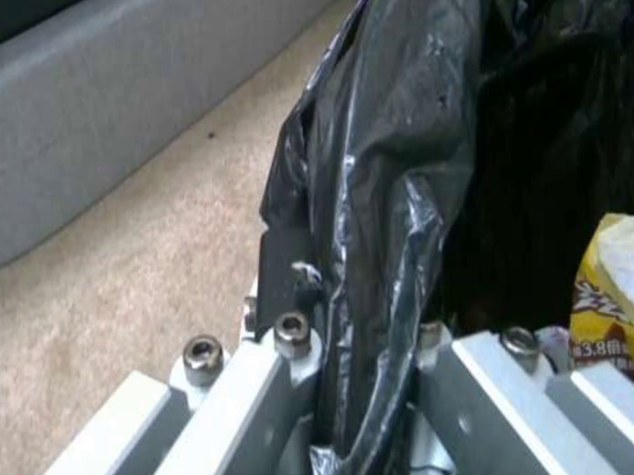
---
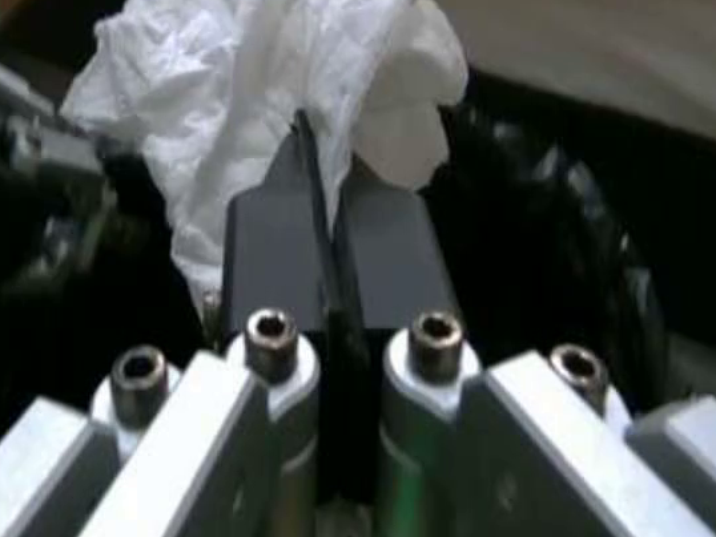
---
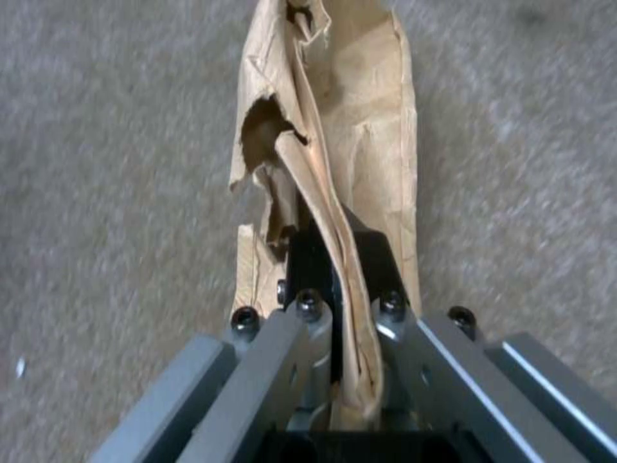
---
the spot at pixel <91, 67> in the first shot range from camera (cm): 45.1
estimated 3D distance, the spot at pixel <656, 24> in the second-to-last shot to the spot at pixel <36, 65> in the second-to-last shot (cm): 67.3
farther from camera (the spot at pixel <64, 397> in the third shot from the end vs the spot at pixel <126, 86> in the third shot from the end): spot at pixel <126, 86> in the third shot from the end
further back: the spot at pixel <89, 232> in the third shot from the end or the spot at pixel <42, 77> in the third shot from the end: spot at pixel <89, 232> in the third shot from the end
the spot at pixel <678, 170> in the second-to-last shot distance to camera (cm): 53.7
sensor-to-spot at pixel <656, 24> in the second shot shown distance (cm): 47.2
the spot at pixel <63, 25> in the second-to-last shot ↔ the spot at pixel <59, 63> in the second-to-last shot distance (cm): 4.2
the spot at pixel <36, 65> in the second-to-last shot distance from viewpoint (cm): 75.4
